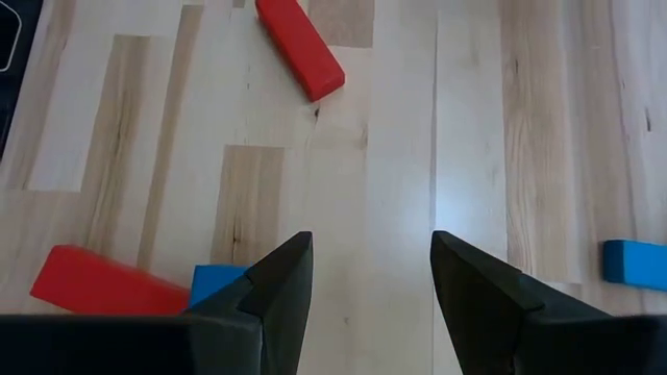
Aligning the TCP with the blue block at 633,259 requires a shift to the right.
The red block at 309,57 is located 0.14 m from the end effector's fingertips.
Measured along the approach axis, the fingertips are short of the blue block at 633,259 by 0.06 m.
Looking through the wrist camera, the vertical separation between the gripper's forward line and the blue block at 633,259 is 0.05 m down.
